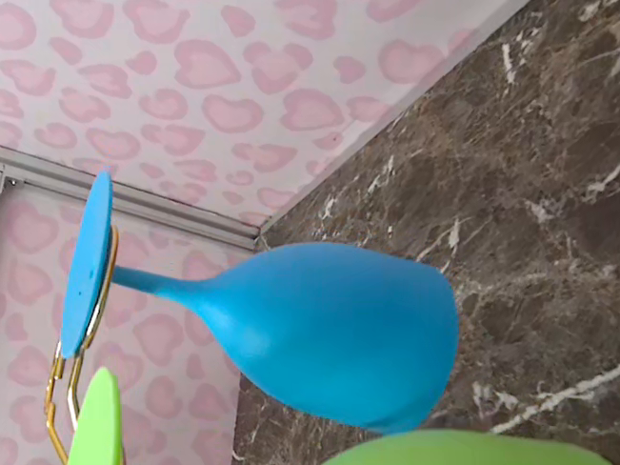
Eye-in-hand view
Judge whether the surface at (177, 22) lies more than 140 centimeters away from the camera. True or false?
false
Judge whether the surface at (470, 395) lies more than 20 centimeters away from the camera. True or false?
true
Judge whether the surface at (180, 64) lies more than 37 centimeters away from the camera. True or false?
true
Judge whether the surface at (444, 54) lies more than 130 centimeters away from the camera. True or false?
false
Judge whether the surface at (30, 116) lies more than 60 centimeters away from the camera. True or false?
true
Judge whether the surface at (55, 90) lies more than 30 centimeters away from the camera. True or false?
true
